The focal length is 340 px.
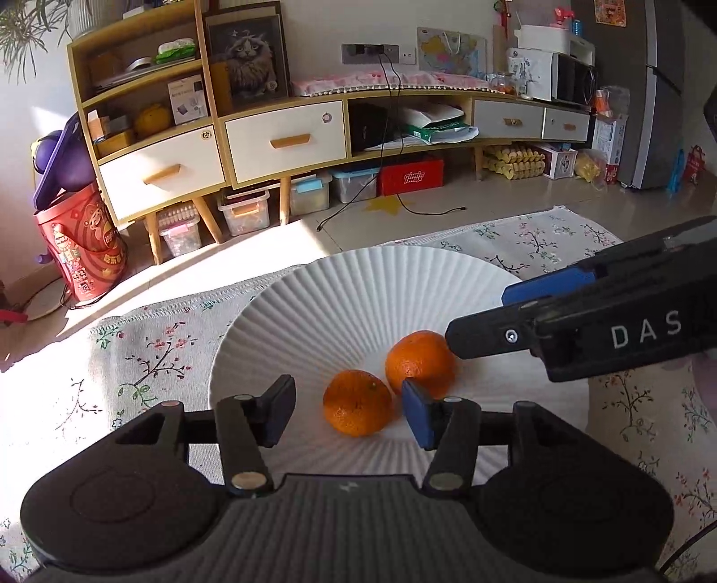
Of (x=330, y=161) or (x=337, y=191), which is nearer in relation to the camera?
(x=330, y=161)

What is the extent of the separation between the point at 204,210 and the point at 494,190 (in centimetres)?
112.2

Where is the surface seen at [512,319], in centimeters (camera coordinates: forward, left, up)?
(11.4, -6.1, -0.5)

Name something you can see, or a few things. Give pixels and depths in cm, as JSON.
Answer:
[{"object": "plate", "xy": [359, 296], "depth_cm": 23.5}]

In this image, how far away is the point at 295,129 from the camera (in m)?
0.88

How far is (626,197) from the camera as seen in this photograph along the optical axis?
1.32m

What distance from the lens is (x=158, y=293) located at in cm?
86.3

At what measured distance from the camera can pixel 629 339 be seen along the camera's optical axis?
2.45 inches

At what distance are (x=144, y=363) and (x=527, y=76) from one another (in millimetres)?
1794

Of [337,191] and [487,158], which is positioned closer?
[337,191]

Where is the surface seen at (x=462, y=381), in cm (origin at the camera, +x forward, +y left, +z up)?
(19.3, -6.9, -4.5)

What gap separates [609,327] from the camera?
2.61 inches

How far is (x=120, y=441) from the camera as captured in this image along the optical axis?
6.5 cm

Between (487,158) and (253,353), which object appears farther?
(487,158)

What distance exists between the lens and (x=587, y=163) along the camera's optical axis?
4.447 feet

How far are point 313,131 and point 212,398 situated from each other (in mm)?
948

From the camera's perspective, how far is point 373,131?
3.332ft

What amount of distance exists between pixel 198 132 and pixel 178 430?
37.01 inches
